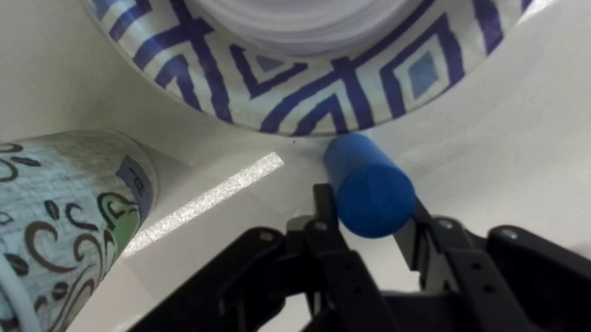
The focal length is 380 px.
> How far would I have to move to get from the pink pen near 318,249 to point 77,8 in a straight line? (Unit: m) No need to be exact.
Can't see any pink pen
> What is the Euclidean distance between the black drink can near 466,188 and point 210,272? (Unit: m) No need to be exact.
No black drink can in this image
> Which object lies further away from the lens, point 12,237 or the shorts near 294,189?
No shorts visible
> Compute the depth of the smooth blue cylindrical block in camera coordinates. (Unit: m) No need to be exact.
About 0.14 m
> Checking: how far is point 65,201 from my camera right now? (Unit: m) No need to be exact.
About 0.13 m
> how far the angular-patterned bowl near 267,95 from point 358,84
(Unit: m) No need to be exact.
About 0.03 m
